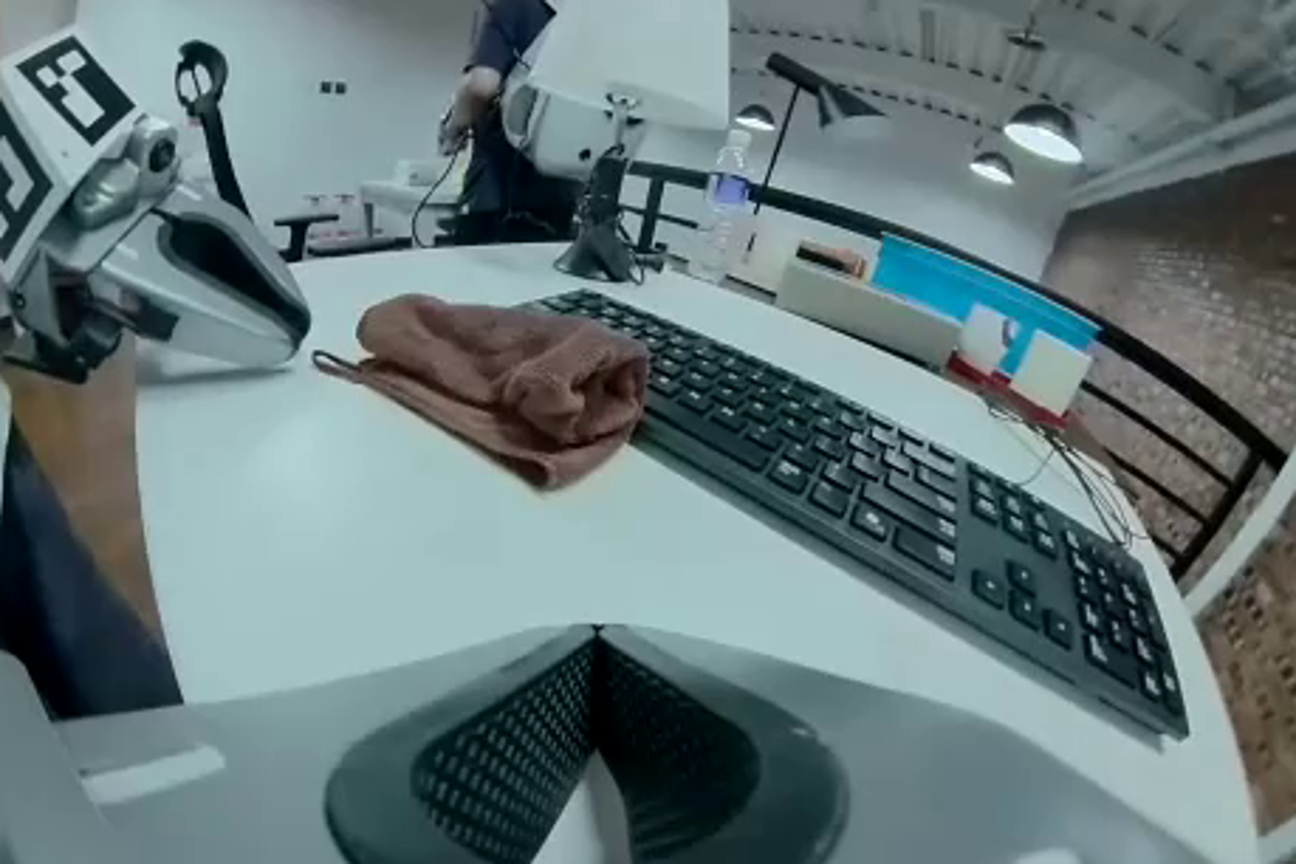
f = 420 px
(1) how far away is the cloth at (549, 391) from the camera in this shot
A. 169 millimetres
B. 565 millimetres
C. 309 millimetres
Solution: A. 169 millimetres
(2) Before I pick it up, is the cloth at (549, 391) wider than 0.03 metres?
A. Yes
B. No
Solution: A. Yes
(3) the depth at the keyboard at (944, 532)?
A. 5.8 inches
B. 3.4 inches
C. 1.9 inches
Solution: A. 5.8 inches
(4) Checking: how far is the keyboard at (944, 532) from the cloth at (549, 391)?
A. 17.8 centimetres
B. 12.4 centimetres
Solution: A. 17.8 centimetres
